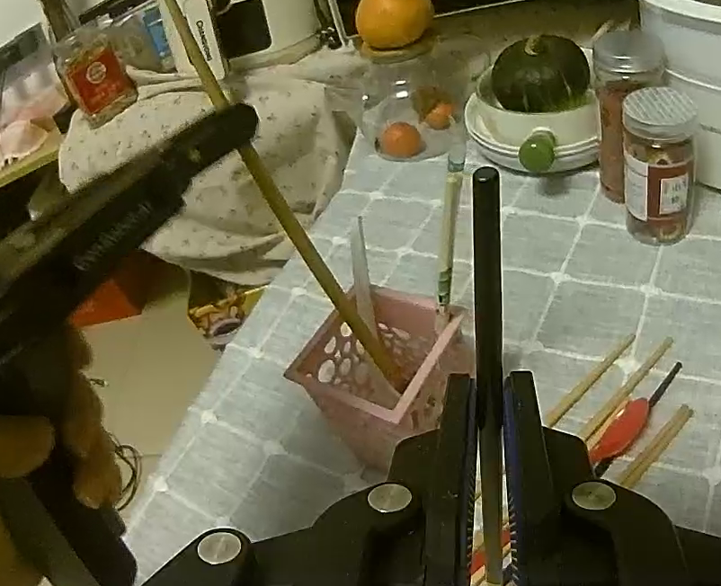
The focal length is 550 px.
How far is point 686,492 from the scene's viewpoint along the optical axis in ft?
0.876

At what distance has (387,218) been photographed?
53.7 centimetres

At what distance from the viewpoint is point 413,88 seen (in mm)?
564

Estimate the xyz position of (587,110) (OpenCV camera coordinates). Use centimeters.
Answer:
(19.8, -16.3, 44.4)

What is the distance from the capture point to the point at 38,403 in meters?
0.154

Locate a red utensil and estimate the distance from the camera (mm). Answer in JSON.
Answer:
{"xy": [629, 414], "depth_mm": 298}

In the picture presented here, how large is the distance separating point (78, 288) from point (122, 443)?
0.866m

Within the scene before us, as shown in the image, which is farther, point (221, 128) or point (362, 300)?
point (362, 300)

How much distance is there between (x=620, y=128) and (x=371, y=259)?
0.246 meters

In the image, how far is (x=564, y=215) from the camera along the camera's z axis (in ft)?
1.518

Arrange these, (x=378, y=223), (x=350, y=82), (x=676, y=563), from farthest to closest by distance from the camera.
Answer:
(x=350, y=82) > (x=378, y=223) > (x=676, y=563)

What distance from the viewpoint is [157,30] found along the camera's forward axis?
763mm

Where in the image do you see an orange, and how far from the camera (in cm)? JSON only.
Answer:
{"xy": [396, 13], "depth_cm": 49.2}

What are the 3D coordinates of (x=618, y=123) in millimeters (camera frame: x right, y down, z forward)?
(202, -135, 391)

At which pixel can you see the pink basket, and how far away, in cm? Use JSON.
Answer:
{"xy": [355, 403], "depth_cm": 28.2}

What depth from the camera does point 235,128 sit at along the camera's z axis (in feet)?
0.728

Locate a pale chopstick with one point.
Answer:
[449, 237]

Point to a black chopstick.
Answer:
(487,264)

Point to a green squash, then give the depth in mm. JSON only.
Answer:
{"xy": [544, 75], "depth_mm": 471}

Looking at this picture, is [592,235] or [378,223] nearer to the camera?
[592,235]

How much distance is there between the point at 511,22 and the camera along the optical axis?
60.4 cm

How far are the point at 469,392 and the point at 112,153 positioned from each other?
797 mm

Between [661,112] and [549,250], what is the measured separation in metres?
0.149
